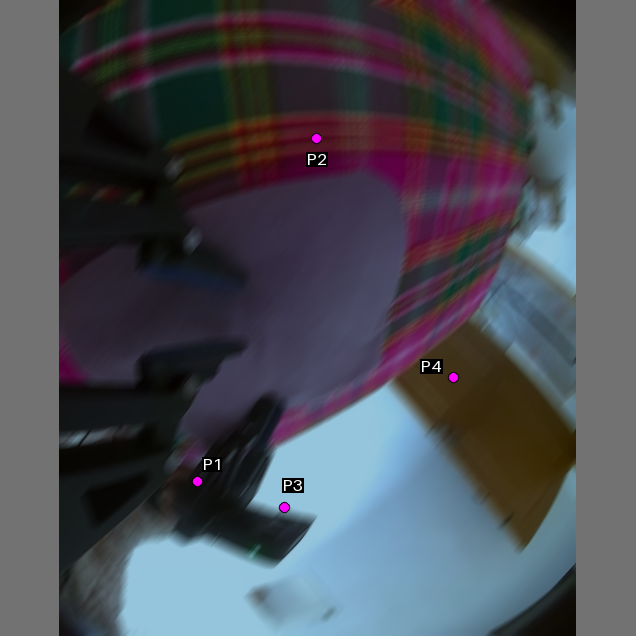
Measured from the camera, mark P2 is 122 mm away.
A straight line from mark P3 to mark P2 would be 1697 mm long.
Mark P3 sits 1188 mm from the camera.
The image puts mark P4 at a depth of 1381 mm.
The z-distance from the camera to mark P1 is 139 mm.
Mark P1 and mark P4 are 1676 mm apart.
